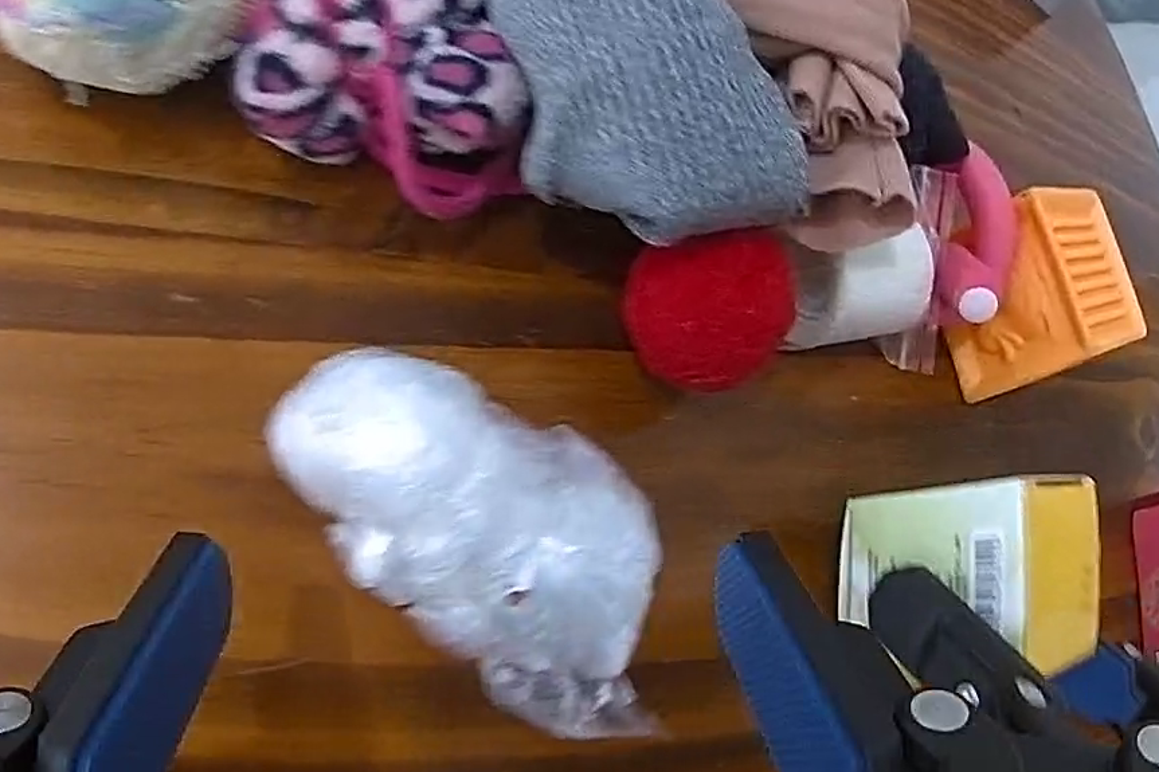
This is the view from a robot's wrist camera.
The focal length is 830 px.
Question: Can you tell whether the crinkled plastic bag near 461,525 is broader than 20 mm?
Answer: Yes.

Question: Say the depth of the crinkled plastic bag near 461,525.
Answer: Estimated at 0.134 m.

